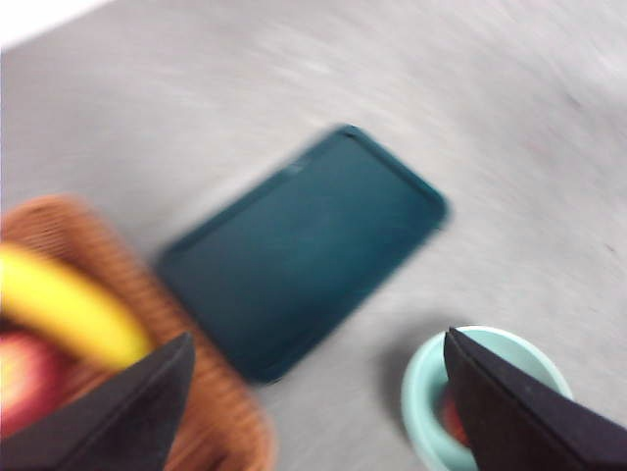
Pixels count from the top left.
The bowl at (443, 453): lateral and vertical shift needed to align the TCP, in centimeters? Reply in plain English. Aligning the claw with the bowl in the end effector's frame takes 9.5cm right and 21.3cm down.
Quick one: in the hand's frame, is the apple-like fruit at (33, 367) up or down from the tool line, and how far, in centimeters? Reply in plain English. The up/down move of the end effector in its own frame that lines it up with the apple-like fruit at (33, 367) is 12.1cm down.
How far does the hand have to reach forward to get level with the apple-like fruit at (33, 367), in centimeters? Reply in plain English. The approach depth from the fingertips to the apple-like fruit at (33, 367) is about 15.1cm.
Sideways, where's the apple-like fruit at (33, 367) compared to the fingertips, in centimeters? Reply in plain English. The sideways correction needed to align the end effector with the apple-like fruit at (33, 367) is 19.8cm left.
